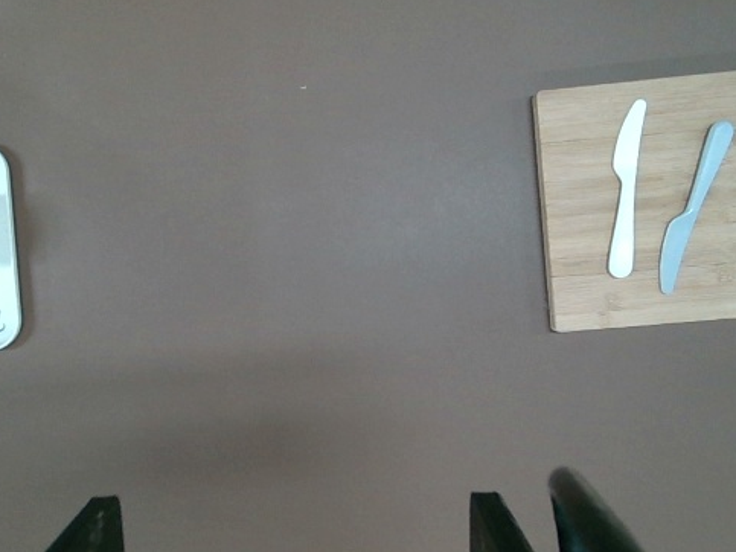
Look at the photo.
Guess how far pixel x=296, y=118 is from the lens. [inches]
Approximately 23.8 inches

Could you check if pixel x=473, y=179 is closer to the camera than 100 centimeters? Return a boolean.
True

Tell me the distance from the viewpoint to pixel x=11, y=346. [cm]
Approximately 60.8 centimeters

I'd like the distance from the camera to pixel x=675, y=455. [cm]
Approximately 61.2 centimeters

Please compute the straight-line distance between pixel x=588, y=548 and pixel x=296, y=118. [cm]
Approximately 55.3 centimeters

